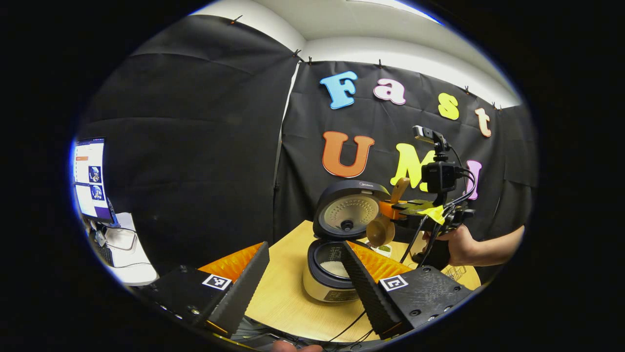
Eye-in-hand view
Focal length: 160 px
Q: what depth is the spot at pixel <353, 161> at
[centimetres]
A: 90.3
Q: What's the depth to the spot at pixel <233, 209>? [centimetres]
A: 78.8
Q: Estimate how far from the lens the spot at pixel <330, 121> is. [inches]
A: 36.6
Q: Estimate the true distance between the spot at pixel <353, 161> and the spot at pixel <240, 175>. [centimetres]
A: 65.5
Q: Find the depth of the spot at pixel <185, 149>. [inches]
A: 19.8
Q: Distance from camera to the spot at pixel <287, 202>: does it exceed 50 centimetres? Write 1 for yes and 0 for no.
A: 1
